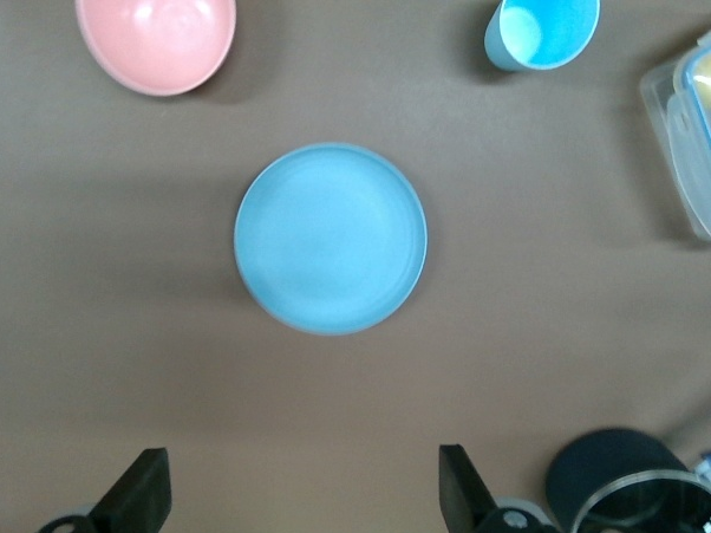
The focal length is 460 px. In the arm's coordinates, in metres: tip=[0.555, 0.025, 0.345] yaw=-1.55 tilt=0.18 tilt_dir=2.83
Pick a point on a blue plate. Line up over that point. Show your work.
Blue plate: pixel (331, 233)
Spot straight below the gripper: (341, 248)
Error right in the picture ≈ -0.011 m
Error up in the picture ≈ 0.017 m
Picture right, in the arm's axes = (cos(yaw), sin(yaw)) = (cos(-1.55), sin(-1.55)) = (0.021, -1.000)
Picture up, in the arm's axes = (-sin(yaw), cos(yaw)) = (1.000, 0.021)
Move = error right × picture right + error up × picture up = -0.011 × (0.021, -1.000) + 0.017 × (1.000, 0.021) = (0.017, 0.011) m
New position = tip + move = (0.555, 0.025) + (0.017, 0.011) = (0.572, 0.036) m
Length of the move = √(0.017² + 0.011²) = 0.02025 m
Lined up already (within 0.02 m)? 0.02025 ≥ 0.02, so no
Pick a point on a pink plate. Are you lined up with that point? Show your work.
Pink plate: pixel (161, 47)
Spot straight below the gripper: (341, 248)
Error right in the picture ≈ -0.172 m
Error up in the picture ≈ 0.202 m
Picture right, in the arm's axes = (cos(yaw), sin(yaw)) = (cos(-1.55), sin(-1.55)) = (0.021, -1.000)
Picture up, in the arm's axes = (-sin(yaw), cos(yaw)) = (1.000, 0.021)
Move = error right × picture right + error up × picture up = -0.172 × (0.021, -1.000) + 0.202 × (1.000, 0.021) = (0.198, 0.176) m
New position = tip + move = (0.555, 0.025) + (0.198, 0.176) = (0.753, 0.201) m
Length of the move = √(0.198² + 0.176²) = 0.265 m
Lined up (within 0.02 m)? 0.265 ≥ 0.02, so no
